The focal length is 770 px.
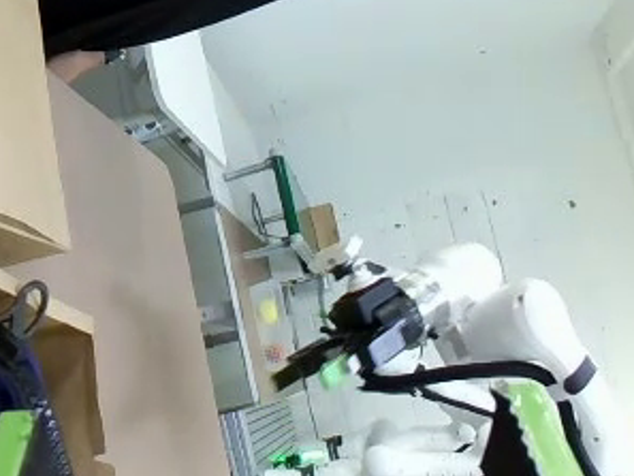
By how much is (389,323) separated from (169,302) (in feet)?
1.228

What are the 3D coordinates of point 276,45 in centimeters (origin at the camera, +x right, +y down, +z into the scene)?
(-16.2, -80.4, 317.7)

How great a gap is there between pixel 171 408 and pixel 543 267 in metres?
2.589

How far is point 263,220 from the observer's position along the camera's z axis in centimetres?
246.1

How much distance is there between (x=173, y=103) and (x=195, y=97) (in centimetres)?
21.3

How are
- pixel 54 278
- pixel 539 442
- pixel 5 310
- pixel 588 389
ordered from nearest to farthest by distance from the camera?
pixel 539 442 → pixel 5 310 → pixel 54 278 → pixel 588 389

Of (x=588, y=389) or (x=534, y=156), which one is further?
(x=534, y=156)

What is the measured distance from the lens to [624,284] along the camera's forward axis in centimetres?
324.2

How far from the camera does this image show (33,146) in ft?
1.709

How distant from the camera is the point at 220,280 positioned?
6.983 feet

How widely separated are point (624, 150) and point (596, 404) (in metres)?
2.787

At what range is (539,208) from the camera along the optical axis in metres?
3.342

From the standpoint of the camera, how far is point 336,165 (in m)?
3.491

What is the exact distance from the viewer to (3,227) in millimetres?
459

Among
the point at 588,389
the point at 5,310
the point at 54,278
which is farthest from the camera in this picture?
the point at 588,389

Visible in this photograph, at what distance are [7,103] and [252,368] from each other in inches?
61.32

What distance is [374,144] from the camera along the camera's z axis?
11.446 feet

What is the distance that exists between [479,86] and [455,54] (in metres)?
0.189

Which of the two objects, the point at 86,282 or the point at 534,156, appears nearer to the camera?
the point at 86,282

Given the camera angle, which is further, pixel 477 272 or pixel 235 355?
pixel 235 355

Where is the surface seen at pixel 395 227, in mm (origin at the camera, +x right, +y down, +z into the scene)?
(348, -46, 3386)

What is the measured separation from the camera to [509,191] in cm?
337.0

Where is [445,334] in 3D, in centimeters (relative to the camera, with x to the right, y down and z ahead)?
(15.8, 11.8, 94.0)
